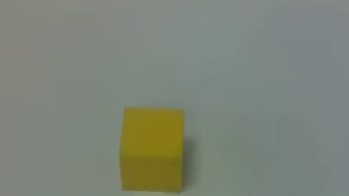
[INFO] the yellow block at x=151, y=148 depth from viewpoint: 39 cm
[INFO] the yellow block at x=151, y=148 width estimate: 4 cm
